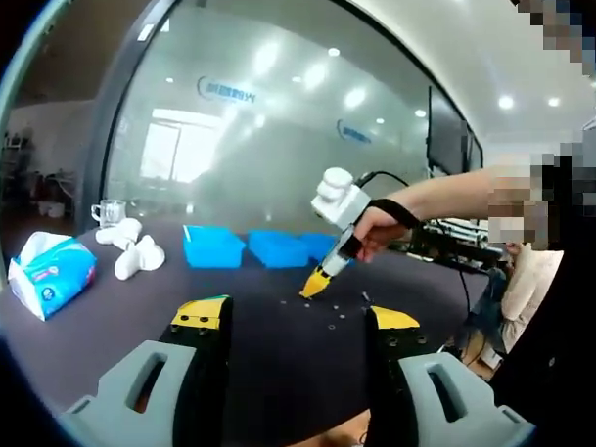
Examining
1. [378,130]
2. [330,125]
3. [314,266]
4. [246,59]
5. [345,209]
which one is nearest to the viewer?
[345,209]

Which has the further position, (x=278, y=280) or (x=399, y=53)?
(x=399, y=53)

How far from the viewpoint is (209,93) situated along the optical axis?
600 mm

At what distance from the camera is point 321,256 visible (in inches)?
21.78

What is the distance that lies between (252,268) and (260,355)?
26.0 centimetres

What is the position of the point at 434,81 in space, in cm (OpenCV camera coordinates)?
(131.5, -135.2, 132.0)

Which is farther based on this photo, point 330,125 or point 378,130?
point 378,130

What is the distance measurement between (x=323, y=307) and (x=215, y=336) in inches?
10.35

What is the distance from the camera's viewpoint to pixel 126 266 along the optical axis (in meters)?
0.24

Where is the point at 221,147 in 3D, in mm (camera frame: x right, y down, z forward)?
(-276, -272, 676)

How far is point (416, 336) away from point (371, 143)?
112.0 cm

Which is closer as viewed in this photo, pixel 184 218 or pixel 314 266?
pixel 314 266

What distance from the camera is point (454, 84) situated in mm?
1374

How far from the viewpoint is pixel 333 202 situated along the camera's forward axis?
281 mm

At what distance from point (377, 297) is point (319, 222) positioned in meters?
0.61

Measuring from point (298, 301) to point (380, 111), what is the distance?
3.750ft

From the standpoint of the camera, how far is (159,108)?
0.52m

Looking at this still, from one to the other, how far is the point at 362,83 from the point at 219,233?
3.452 ft

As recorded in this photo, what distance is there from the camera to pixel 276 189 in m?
0.81

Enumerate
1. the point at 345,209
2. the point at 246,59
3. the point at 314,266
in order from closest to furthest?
the point at 345,209
the point at 314,266
the point at 246,59

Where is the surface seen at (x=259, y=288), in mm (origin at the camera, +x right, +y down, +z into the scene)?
(-66, 112, 345)

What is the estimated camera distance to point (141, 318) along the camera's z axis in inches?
6.90

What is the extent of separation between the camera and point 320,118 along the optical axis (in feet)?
2.76
